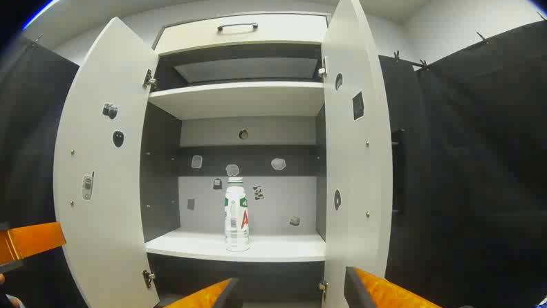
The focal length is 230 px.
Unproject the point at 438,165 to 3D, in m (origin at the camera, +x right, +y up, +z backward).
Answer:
(0.877, -0.038, -0.935)

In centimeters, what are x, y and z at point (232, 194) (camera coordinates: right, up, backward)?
(-10.2, -11.3, -53.2)

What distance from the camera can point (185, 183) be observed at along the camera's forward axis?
792mm

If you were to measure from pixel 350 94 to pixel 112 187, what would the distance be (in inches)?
19.95

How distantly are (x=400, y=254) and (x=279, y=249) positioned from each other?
2.471 ft

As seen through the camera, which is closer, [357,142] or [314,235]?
[357,142]

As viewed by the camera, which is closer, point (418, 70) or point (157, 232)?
point (157, 232)

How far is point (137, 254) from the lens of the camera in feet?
1.380

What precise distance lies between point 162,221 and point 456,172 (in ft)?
4.333

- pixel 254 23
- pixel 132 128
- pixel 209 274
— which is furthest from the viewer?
pixel 209 274

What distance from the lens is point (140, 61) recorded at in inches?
17.57

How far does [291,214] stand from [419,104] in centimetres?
97.2

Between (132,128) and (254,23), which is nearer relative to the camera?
(132,128)

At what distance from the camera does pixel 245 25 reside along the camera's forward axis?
1.794ft

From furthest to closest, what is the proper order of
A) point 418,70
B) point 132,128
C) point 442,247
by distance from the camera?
point 418,70, point 442,247, point 132,128

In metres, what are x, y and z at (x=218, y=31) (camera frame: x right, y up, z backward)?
(-0.167, 0.417, -0.544)

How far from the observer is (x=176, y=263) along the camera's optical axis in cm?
65.0

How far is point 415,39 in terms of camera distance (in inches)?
57.14

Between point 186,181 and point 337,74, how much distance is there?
2.202ft

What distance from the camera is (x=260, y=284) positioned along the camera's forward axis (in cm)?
63.9

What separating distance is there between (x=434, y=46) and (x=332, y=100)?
5.593ft

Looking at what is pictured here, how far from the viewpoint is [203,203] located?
785 millimetres

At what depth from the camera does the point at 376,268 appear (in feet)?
0.692
